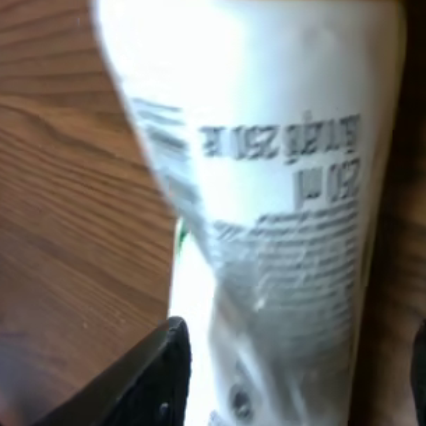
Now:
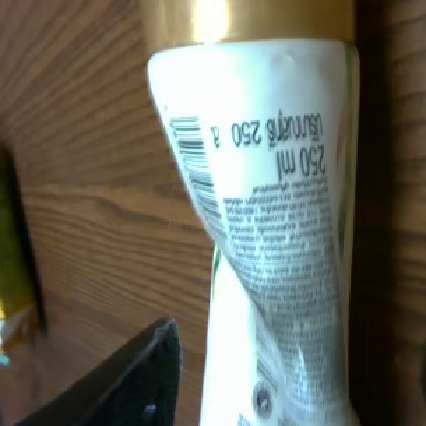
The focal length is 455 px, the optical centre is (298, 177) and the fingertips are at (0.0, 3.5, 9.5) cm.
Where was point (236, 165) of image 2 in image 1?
[238, 184]
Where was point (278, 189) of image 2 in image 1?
[295, 219]
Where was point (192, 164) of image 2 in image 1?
[169, 162]
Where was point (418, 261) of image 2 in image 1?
[425, 259]
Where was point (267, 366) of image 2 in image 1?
[252, 376]
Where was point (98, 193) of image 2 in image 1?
[26, 107]
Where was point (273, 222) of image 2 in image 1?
[283, 261]
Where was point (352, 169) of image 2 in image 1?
[382, 171]
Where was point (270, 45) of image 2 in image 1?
[298, 8]
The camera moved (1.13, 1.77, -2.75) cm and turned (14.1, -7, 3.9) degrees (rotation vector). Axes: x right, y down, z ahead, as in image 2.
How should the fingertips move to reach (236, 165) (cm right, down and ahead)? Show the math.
Match in image 1: (238, 184)
Lens distortion: small
With the camera's turn undone = (238, 184) rotated by (-14.1, 7, -3.9) degrees = (298, 301)
Disparity in y = 301 - 165 = 136 px
Pixels from centre = 301 - 177 = 124 px
Depth = (focal length · move down - pixels from centre · move ahead) / disparity = (455 · 1.77 - 124 · (-2.75)) / 136 = (805.35 - (-341)) / 136 = 1146.35 / 136 = 8.4 cm
Right of the camera = (x - centre x) · depth / focal length = (236 - 298) · 8.4 / 455 = -1.1 cm
Down from the camera = (y - centre y) · depth / focal length = (165 - 177) · 8.4 / 455 = -0.2 cm
From the fingertips = (right, down, depth) - fingertips = (-1.1, -0.2, 8.4) - (0.0, 3.5, 9.5) = (-1.1, -3.7, -1.1) cm
Between the fingers? no
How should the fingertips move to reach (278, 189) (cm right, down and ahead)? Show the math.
Match in image 1: (295, 219)
Lens distortion: small
With the camera's turn undone = (295, 219) rotated by (-14.1, 7, -3.9) degrees = (360, 336)
Disparity in y = 336 - 189 = 147 px
Pixels from centre = 336 - 177 = 159 px
Depth = (focal length · move down - pixels from centre · move ahead) / disparity = (455 · 1.77 - 159 · (-2.75)) / 147 = (805.35 - (-437.25)) / 147 = 1242.6 / 147 = 8.5 cm
Right of the camera = (x - centre x) · depth / focal length = (278 - 298) · 8.5 / 455 = -0.4 cm
Down from the camera = (y - centre y) · depth / focal length = (189 - 177) · 8.5 / 455 = 0.2 cm
From the fingertips = (right, down, depth) - fingertips = (-0.4, 0.2, 8.5) - (0.0, 3.5, 9.5) = (-0.4, -3.3, -1.0) cm
Between the fingers? no
